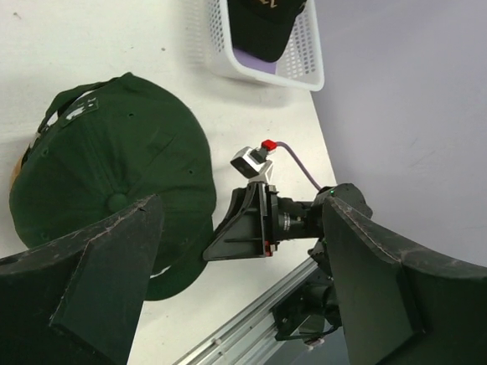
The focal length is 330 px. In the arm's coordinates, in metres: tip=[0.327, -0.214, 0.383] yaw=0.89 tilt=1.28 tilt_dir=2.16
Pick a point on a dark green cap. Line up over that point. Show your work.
Dark green cap: pixel (122, 143)
Going straight down, the gripper lands at: (46, 236)
Gap right in the image: about -0.009 m (measured parallel to the ground, though from here the point appears right of the landing spot)
Gap up in the image: about 0.060 m
Image right, in the arm's axes = (cos(yaw), sin(yaw)) = (cos(0.89), sin(0.89)) = (0.629, 0.777)
Image up, in the arm's axes = (-sin(yaw), cos(yaw)) = (-0.777, 0.629)
Move = gap right * image right + gap up * image up = -0.009 * (0.629, 0.777) + 0.060 * (-0.777, 0.629) = (-0.052, 0.031) m
Target = tip + move = (0.327, -0.214) + (-0.052, 0.031) = (0.275, -0.183) m
Length of the move = sqrt((-0.052)^2 + 0.031^2) = 0.061 m
Already lined up (within 0.02 m)? 0.061 >= 0.02, so no
